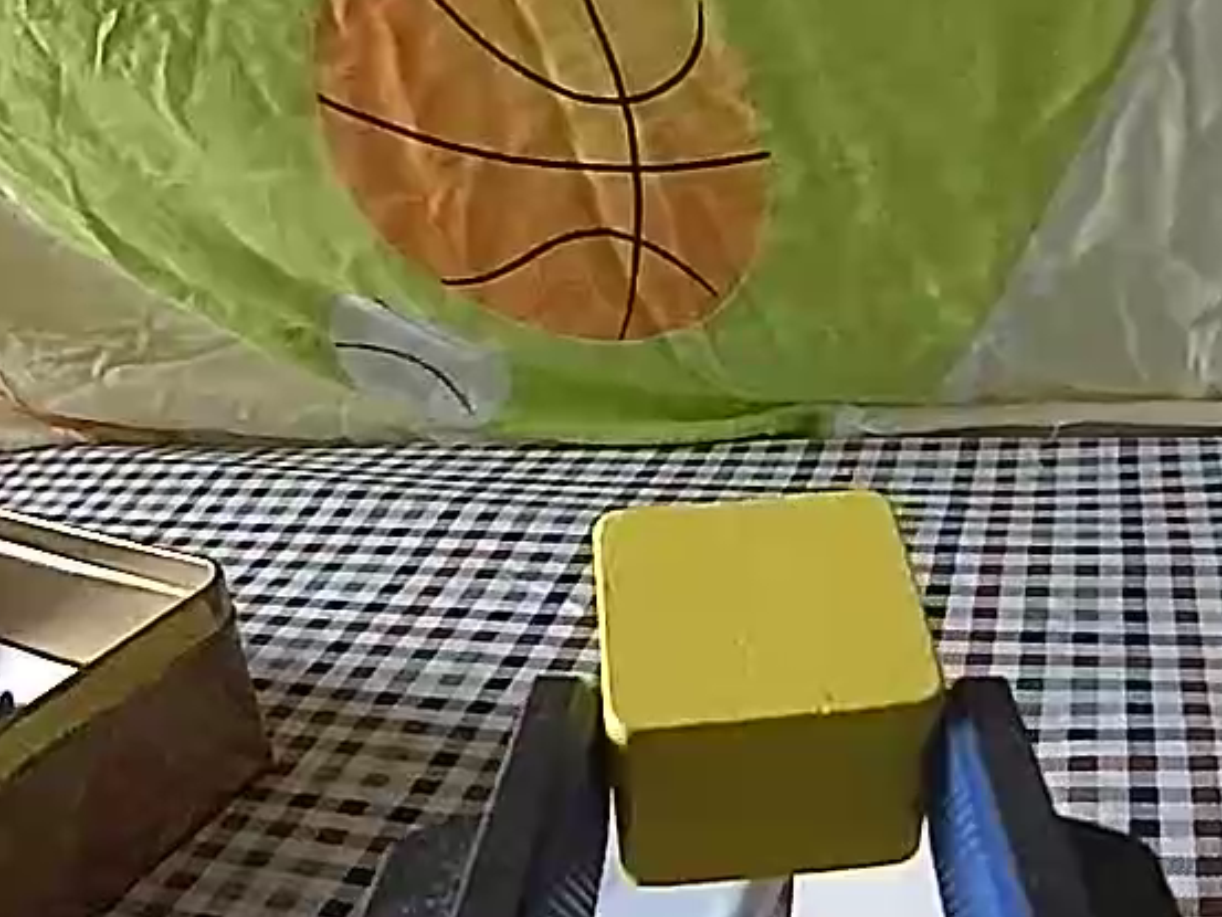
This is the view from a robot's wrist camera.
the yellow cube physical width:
29 millimeters
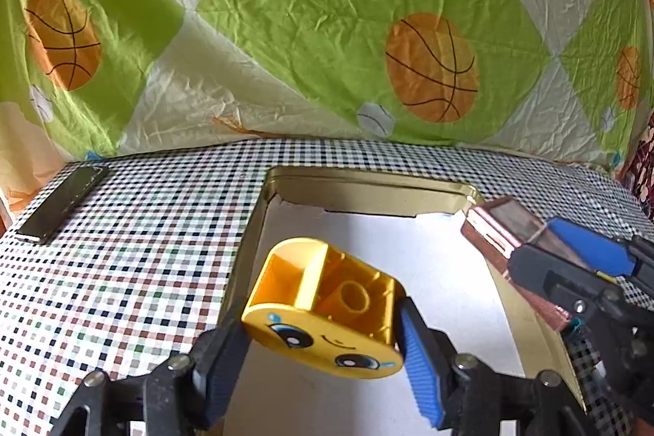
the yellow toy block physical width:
52 millimeters
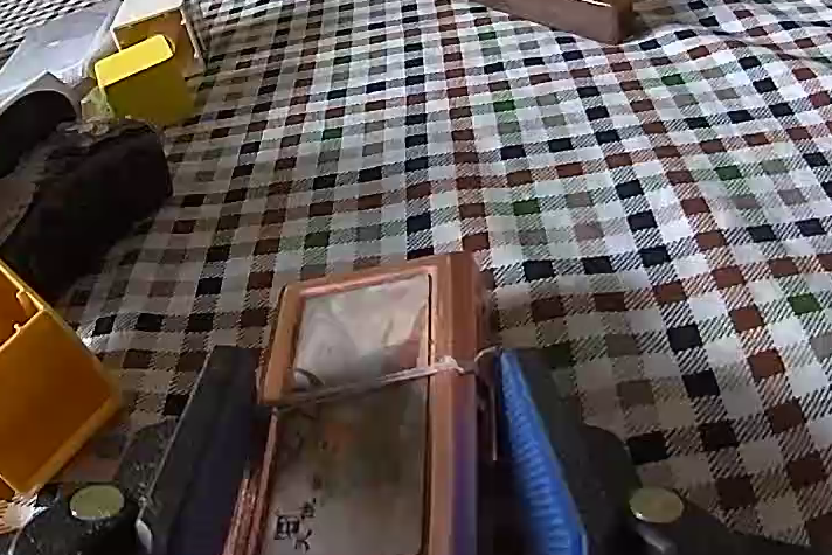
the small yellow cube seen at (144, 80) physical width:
29 millimeters
